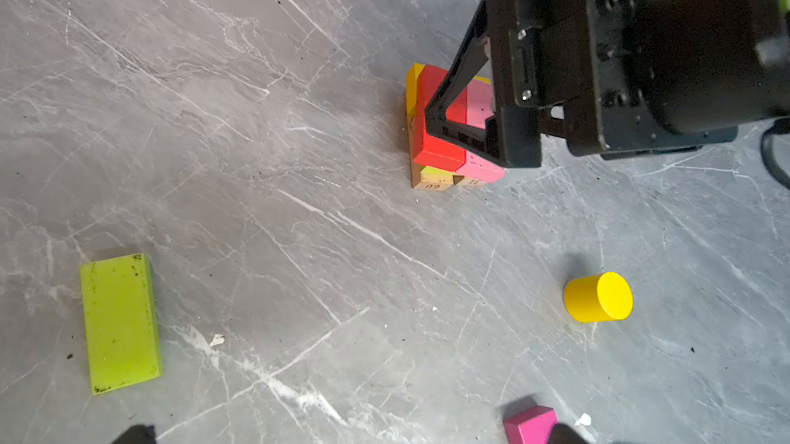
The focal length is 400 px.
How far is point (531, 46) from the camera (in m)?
0.16
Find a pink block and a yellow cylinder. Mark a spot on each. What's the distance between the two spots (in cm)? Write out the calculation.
Pink block: pixel (530, 425), depth ≈ 24.7 cm
Yellow cylinder: pixel (598, 296), depth ≈ 26.9 cm
Difference in the image plane ≈ 9.0 cm
Depth difference = 26.9 - 24.7 = 2.2 cm
Distance = sqrt(difference in the image plane^2 + depth difference^2) = sqrt(9.0^2 + 2.2^2) = 9.3 cm
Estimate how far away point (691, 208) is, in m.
0.36
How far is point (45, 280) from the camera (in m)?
0.21
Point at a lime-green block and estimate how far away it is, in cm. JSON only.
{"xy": [124, 358], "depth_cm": 19.8}
